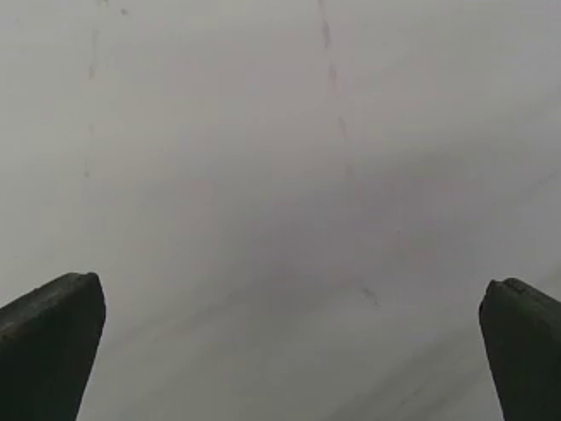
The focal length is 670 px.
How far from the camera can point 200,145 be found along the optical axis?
0.242 m

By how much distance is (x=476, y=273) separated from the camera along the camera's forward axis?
218 millimetres

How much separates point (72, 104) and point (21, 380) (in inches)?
6.36

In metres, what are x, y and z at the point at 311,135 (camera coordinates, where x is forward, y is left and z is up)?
(0.244, -0.011, 0.027)

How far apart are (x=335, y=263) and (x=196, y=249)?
4.6 cm

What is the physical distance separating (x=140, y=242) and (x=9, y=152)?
0.062 meters

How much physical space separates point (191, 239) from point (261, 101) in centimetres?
6.2

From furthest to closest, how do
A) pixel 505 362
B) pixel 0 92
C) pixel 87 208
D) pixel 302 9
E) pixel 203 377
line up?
pixel 302 9
pixel 0 92
pixel 87 208
pixel 203 377
pixel 505 362

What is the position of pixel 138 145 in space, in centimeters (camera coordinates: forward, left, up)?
(24.2, 5.1, 2.3)

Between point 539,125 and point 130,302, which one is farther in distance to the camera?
point 539,125

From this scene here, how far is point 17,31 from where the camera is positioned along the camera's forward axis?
26.8 cm

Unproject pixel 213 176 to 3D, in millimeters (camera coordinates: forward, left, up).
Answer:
(236, 23, 12)

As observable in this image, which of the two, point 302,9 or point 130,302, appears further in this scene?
point 302,9

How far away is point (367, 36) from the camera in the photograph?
267 millimetres

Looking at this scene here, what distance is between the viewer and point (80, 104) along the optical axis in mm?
251

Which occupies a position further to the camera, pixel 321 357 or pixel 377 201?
pixel 377 201

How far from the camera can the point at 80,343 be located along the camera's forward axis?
0.449ft

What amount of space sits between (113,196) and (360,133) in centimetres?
9.0

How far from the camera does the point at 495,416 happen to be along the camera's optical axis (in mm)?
195

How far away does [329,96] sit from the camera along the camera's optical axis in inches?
9.96

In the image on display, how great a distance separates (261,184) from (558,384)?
141mm

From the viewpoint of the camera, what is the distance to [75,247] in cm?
22.2

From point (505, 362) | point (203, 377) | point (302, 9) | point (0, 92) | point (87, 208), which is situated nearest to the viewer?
point (505, 362)
